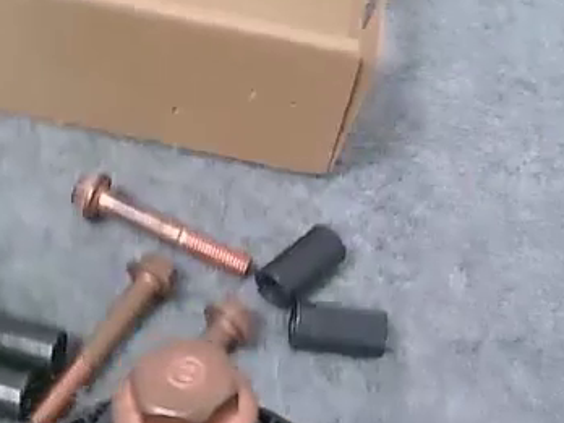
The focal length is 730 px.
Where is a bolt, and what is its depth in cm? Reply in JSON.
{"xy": [94, 200], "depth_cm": 28.2}
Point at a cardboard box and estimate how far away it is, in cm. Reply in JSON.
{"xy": [209, 33], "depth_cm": 26.3}
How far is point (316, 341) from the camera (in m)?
0.262
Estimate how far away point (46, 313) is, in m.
0.270
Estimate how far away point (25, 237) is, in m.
0.287
